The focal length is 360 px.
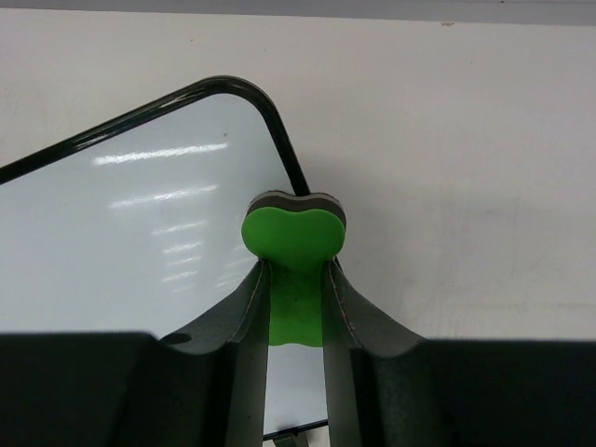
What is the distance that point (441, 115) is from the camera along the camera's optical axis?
0.282m

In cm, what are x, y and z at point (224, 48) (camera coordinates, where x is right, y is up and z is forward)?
(-7.1, 17.3, 34.7)

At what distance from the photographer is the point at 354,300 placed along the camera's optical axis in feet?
0.331

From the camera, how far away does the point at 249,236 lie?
5.41 inches

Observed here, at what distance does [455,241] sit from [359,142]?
0.351 ft

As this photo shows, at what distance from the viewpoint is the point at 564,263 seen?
0.242 metres

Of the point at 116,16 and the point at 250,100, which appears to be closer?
the point at 250,100

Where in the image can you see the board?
[141, 234]

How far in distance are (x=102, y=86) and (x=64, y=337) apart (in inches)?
16.65

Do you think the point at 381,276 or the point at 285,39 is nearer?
the point at 381,276

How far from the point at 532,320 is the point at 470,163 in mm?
117

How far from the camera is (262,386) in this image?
0.110m

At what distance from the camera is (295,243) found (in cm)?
13.8

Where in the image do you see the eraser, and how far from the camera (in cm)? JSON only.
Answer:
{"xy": [295, 252], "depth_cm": 14.0}

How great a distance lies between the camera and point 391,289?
0.265 metres

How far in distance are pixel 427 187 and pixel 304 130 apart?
112 millimetres

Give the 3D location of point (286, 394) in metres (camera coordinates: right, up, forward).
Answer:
(-0.008, -0.101, 0.220)

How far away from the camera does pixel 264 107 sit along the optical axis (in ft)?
0.438
